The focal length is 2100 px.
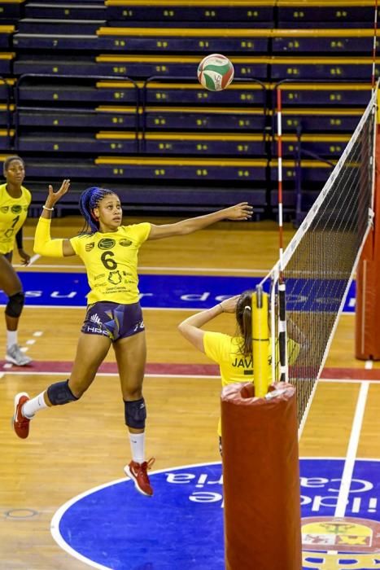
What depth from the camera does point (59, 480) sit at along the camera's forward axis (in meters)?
16.1

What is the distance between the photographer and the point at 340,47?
36.1m

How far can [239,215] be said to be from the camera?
13406 millimetres

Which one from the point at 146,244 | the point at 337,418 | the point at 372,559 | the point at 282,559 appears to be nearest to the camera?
the point at 282,559

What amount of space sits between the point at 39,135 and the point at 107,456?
66.9 feet

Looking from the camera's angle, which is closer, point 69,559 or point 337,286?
point 69,559

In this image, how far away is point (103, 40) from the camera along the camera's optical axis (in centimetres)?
3690

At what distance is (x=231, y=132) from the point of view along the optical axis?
3646 cm

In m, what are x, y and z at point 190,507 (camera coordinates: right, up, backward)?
(0.00, -1.59, -15.01)

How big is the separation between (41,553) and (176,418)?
5.15m

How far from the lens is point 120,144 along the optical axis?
118 feet

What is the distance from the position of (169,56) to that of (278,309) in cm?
2594

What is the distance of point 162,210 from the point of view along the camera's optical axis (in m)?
36.1

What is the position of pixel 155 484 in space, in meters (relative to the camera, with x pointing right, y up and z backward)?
(-0.26, -1.50, -15.88)

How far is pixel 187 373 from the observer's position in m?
21.4

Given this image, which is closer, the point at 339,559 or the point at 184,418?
the point at 339,559

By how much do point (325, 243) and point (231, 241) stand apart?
1224 centimetres

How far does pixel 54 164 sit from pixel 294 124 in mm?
4231

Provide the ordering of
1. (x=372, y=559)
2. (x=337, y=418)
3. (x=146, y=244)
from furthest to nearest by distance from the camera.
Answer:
(x=146, y=244)
(x=337, y=418)
(x=372, y=559)

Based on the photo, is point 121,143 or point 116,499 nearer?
point 116,499

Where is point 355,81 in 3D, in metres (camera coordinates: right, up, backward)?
(2.81, 3.47, -35.75)

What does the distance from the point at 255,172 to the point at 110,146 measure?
2577 mm

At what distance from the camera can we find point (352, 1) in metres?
36.3
